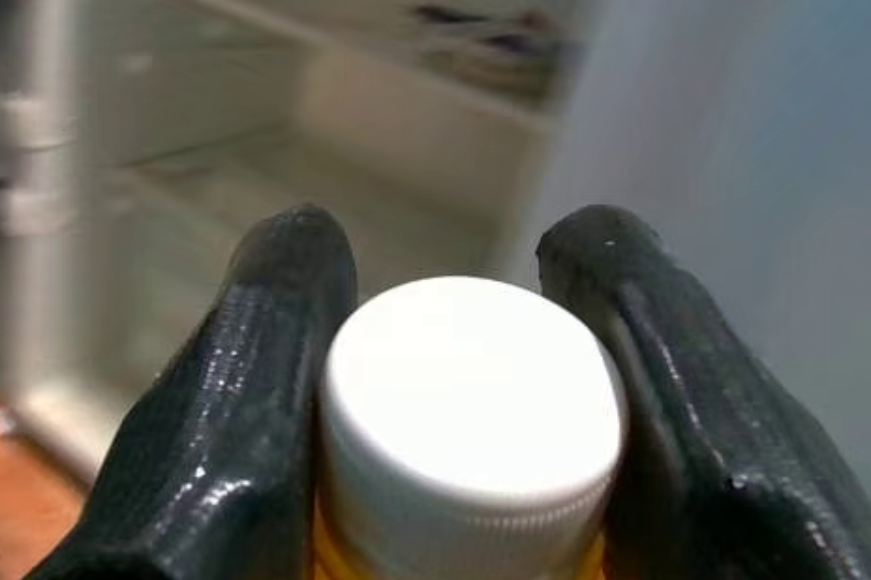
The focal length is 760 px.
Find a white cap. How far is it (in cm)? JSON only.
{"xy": [473, 408], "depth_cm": 6.5}
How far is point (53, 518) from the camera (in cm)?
64.6
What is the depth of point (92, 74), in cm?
60.8
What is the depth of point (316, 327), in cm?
7.2
